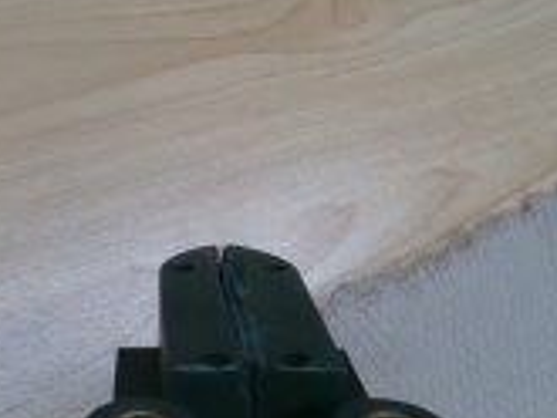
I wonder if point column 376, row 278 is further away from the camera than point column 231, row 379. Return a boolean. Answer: True
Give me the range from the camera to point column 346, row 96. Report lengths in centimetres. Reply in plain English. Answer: The image puts point column 346, row 96 at a depth of 19.9 cm.
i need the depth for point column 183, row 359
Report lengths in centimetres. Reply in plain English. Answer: The camera sees point column 183, row 359 at a depth of 8.1 cm.
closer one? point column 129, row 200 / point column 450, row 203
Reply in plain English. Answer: Of point column 129, row 200 and point column 450, row 203, the one in front from the camera's view is point column 129, row 200.
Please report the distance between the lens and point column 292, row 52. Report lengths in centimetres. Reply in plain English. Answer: In this image, the depth of point column 292, row 52 is roughly 20.1 cm.
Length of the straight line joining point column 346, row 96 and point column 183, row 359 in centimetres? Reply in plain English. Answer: The straight-line distance between point column 346, row 96 and point column 183, row 359 is 12.9 cm.
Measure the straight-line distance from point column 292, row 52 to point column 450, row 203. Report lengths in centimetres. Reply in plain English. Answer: The estimated distance from point column 450, row 203 to point column 292, row 52 is 5.7 cm.
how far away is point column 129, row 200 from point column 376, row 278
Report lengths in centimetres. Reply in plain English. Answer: The 3D distance between point column 376, row 278 and point column 129, row 200 comes to 5.8 cm.
